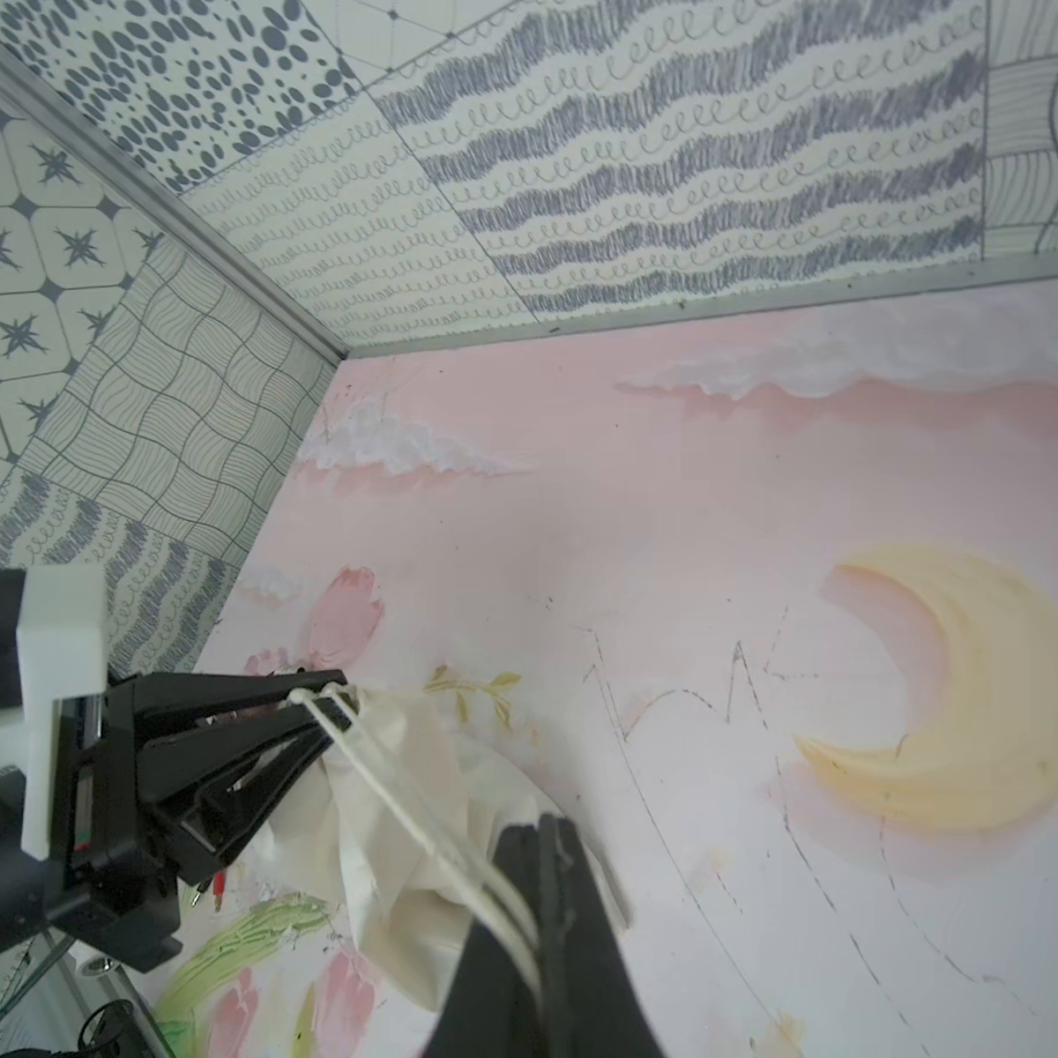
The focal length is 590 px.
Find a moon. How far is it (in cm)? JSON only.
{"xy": [972, 773], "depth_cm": 30.8}
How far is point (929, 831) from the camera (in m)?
0.308
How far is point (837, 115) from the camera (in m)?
0.380
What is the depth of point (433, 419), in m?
0.699
